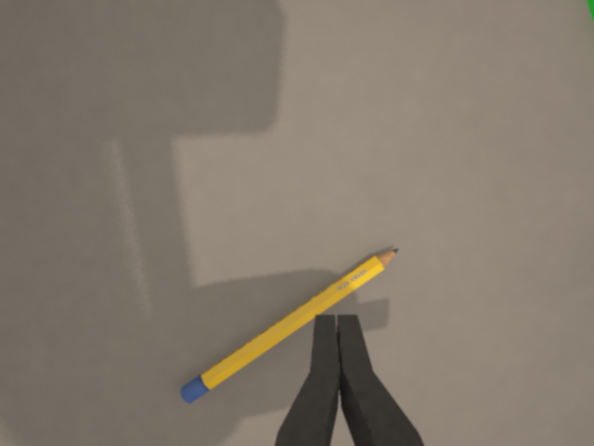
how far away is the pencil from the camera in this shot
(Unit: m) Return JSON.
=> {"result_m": 0.158}
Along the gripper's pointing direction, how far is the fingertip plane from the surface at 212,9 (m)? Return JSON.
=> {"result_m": 0.028}
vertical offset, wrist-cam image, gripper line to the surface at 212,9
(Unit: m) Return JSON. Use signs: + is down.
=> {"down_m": -0.101}
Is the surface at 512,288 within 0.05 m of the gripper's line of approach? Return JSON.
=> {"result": false}
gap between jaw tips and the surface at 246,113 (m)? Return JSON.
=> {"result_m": 0.082}
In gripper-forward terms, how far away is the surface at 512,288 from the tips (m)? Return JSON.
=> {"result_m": 0.056}
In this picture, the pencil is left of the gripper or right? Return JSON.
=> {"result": "left"}
